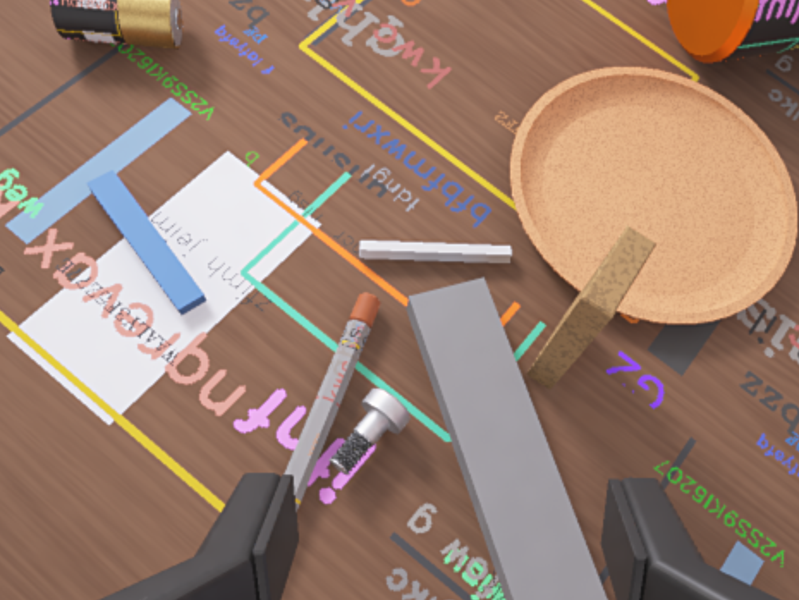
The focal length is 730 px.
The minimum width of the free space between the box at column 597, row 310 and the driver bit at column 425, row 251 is 3.3cm.
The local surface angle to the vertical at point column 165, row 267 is 90 deg.
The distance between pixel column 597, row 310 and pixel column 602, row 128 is 15.7cm.
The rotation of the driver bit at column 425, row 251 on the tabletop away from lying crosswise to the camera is 0 deg.
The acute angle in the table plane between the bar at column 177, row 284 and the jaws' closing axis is 51 deg.
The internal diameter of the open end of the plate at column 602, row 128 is 13.1cm.
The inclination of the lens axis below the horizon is 65 deg.
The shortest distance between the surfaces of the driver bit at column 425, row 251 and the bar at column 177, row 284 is 6.6cm.
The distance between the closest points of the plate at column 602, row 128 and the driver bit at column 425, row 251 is 0.9cm.
